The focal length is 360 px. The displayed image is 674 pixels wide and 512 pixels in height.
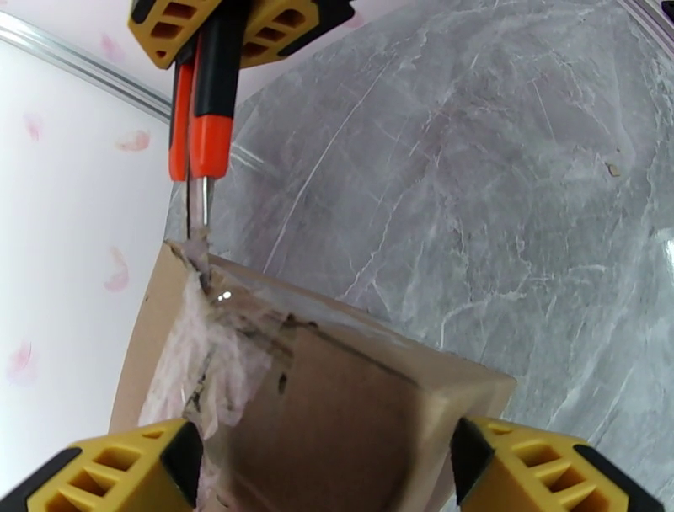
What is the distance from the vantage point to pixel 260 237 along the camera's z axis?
367 millimetres

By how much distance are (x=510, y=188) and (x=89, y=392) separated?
51.6 centimetres

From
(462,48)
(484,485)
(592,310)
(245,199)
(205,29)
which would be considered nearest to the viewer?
(484,485)

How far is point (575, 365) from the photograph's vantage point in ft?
0.54

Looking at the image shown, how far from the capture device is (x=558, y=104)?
0.668 feet

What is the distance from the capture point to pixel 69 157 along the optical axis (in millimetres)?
406

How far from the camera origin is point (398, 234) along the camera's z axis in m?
0.27

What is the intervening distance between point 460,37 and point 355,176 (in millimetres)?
184

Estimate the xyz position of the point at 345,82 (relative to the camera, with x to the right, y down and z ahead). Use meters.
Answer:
(0.018, -0.203, 0.358)

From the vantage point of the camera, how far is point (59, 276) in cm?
36.9

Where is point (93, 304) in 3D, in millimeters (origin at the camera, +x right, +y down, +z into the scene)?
(-324, 56, 405)

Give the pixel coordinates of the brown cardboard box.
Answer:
(354, 404)

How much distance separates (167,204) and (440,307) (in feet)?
1.60

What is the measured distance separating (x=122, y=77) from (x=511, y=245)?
2.063 ft

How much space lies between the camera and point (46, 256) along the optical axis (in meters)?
0.36

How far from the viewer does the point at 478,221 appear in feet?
0.75

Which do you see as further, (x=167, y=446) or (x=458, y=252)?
(x=458, y=252)

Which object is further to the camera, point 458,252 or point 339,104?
point 339,104
